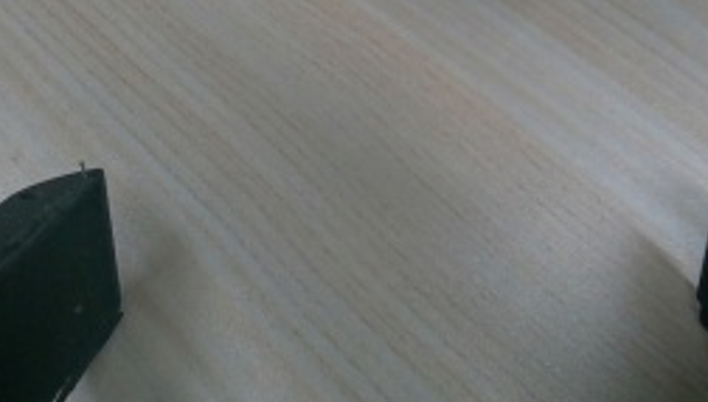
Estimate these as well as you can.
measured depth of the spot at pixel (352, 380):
9.6 centimeters.
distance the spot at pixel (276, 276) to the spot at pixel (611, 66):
7.5 centimeters.
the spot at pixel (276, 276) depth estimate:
10.2 centimeters.
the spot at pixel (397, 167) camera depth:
10.9 centimeters.
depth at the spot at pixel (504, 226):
10.5 centimeters.
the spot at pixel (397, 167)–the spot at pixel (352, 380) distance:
3.7 centimeters.
